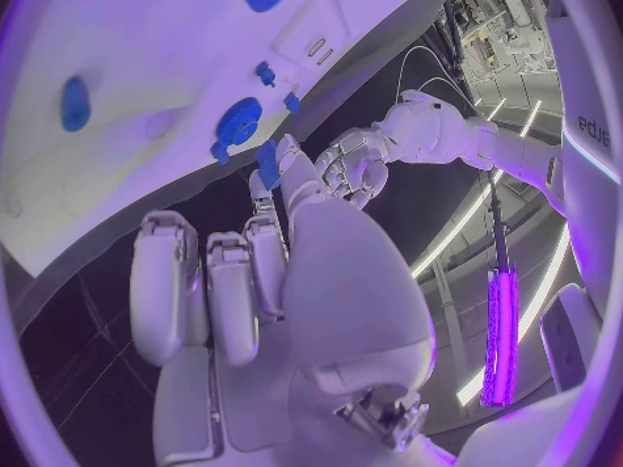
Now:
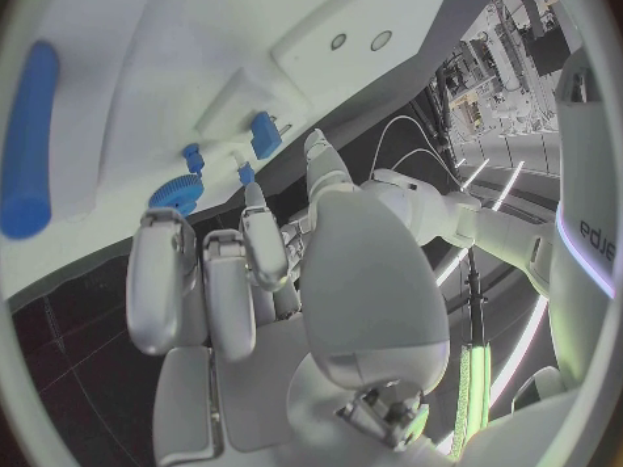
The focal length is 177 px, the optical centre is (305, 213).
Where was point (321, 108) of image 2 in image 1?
[354, 37]
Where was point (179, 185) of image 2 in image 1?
[245, 106]
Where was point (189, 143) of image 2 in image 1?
[262, 60]
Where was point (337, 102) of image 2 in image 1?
[365, 33]
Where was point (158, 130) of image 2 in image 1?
[249, 39]
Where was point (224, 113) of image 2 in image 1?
[296, 31]
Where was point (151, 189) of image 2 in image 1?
[222, 109]
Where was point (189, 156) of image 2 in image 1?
[262, 72]
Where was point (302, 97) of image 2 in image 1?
[343, 25]
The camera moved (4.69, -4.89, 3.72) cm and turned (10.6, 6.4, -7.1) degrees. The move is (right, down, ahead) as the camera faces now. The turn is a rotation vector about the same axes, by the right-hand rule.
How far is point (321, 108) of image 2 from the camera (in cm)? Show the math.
Match in image 1: (354, 37)
Lens distortion: too large to triangulate
Depth by eye ≈ 20.5 cm
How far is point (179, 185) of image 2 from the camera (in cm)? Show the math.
Match in image 1: (245, 106)
Lens distortion: too large to triangulate
Depth by eye ≈ 14.3 cm
